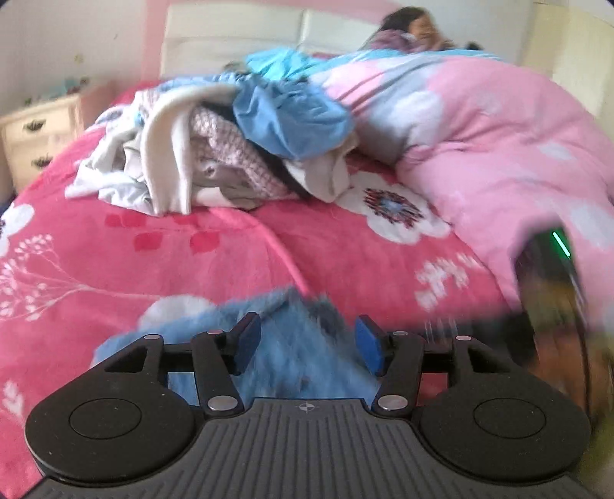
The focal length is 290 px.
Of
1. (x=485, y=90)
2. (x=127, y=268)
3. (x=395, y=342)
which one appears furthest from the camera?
(x=485, y=90)

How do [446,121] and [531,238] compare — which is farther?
[446,121]

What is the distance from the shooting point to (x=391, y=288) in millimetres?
371

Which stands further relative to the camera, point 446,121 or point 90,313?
point 446,121

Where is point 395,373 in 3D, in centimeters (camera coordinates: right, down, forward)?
(2.4, 3.4, 7.3)

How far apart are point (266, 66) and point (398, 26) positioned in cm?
62.8

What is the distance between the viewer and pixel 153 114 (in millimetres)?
334

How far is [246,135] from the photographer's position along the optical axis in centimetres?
37.6

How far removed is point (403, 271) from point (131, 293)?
36.5 centimetres

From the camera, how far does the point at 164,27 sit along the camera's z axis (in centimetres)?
86.0

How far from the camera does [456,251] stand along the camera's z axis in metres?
0.451

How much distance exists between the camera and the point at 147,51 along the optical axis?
2.979 feet

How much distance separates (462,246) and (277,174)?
342 mm

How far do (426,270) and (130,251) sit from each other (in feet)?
1.413

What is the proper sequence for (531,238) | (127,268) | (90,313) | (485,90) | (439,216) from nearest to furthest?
(531,238) < (90,313) < (127,268) < (485,90) < (439,216)

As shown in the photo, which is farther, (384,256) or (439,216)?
(439,216)

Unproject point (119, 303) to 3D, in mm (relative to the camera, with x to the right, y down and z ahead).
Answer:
(-222, 60, 282)

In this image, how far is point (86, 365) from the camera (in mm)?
217

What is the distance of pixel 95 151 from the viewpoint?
416 millimetres

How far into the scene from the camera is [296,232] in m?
0.422

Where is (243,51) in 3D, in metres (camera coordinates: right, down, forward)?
(-0.286, -0.883, 1.018)

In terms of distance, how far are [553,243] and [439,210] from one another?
0.389m

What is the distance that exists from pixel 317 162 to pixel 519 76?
1.432 ft
